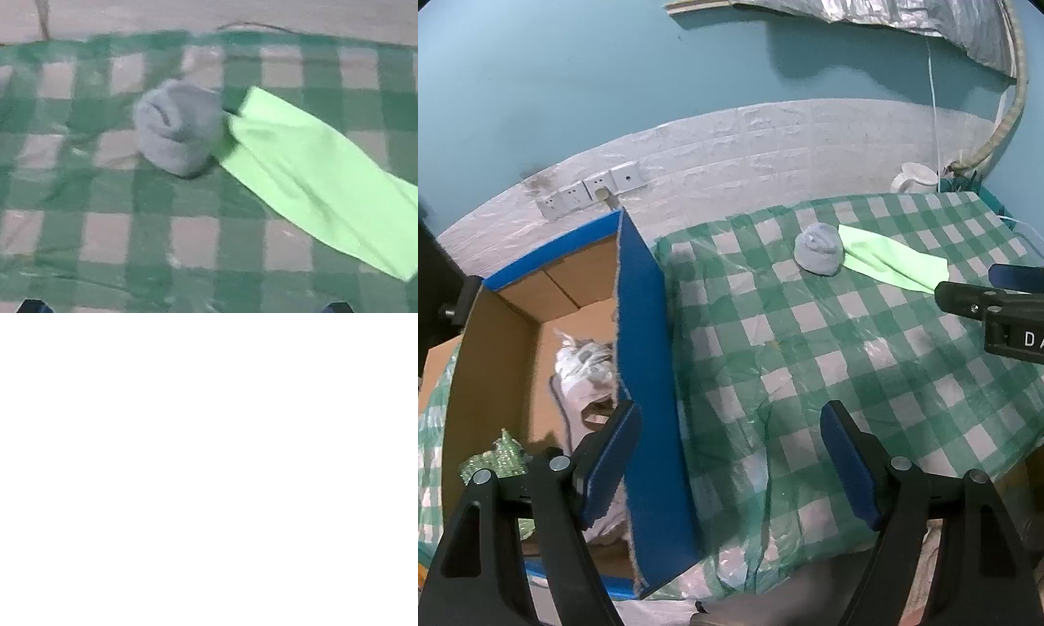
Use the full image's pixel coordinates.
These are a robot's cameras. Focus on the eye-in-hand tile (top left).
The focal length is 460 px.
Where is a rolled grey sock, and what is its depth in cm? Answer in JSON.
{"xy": [179, 140], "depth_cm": 29.1}
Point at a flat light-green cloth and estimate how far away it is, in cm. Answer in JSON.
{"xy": [335, 188], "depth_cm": 28.3}
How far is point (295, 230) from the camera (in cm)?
28.4
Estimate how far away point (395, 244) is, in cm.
26.3
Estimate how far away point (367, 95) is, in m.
0.318
